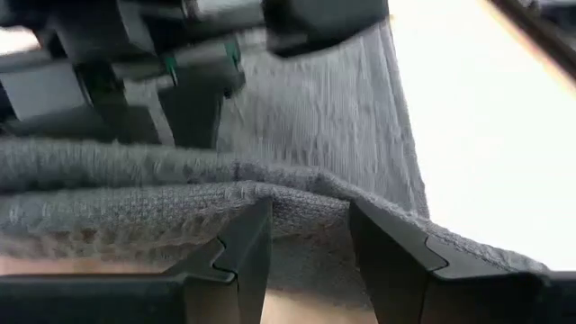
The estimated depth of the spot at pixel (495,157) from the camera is two hundred thirteen millimetres.
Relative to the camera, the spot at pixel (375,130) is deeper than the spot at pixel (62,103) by ninety-nine millimetres.
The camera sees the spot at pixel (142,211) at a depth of one hundred three millimetres.
